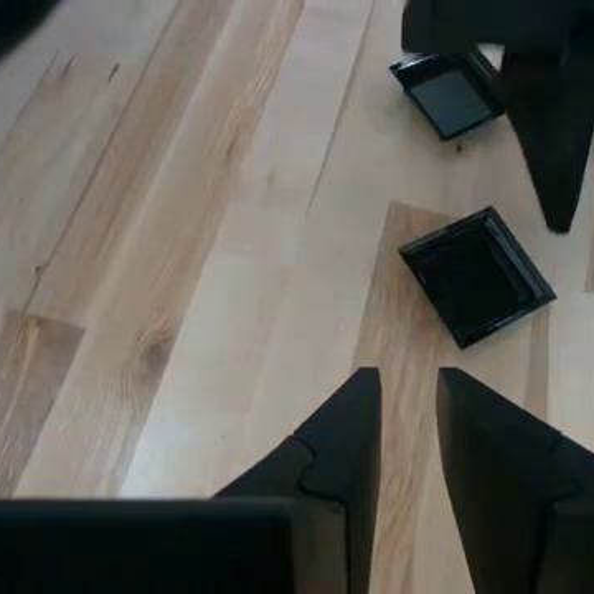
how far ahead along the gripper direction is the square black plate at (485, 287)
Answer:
About 17.7 cm.
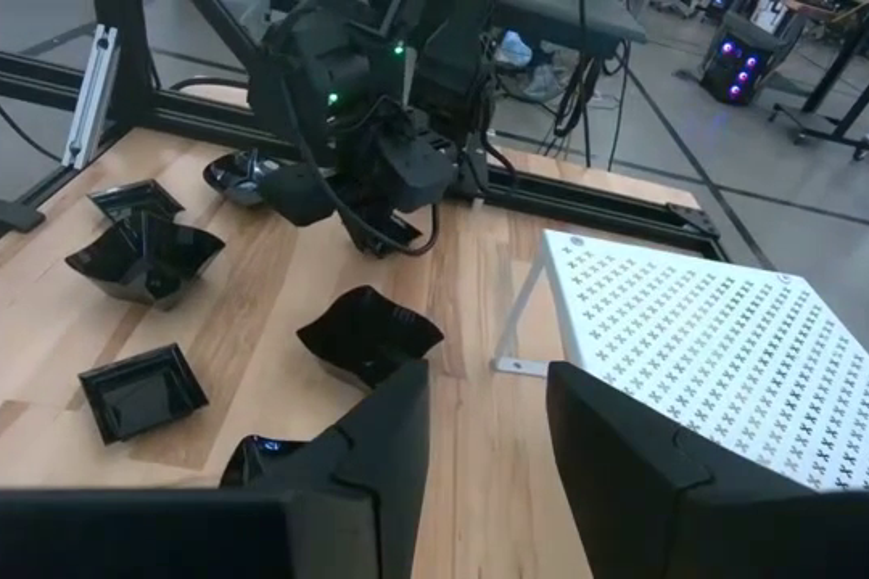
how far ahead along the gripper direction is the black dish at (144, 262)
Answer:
About 31.7 cm.
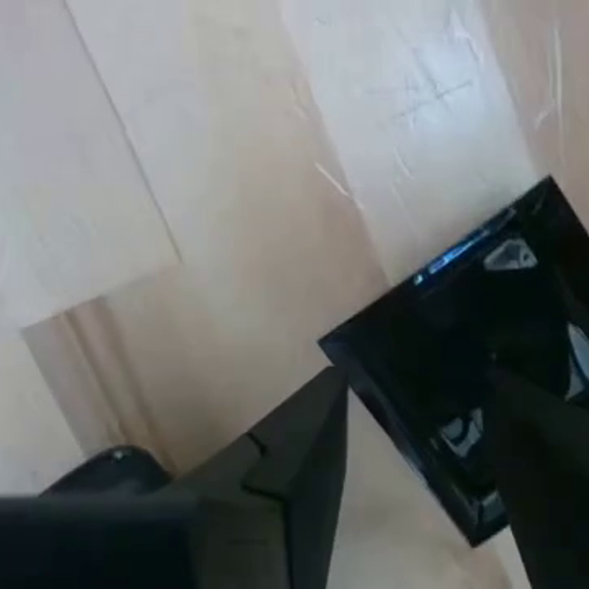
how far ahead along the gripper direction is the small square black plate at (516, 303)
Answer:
About 1.5 cm.
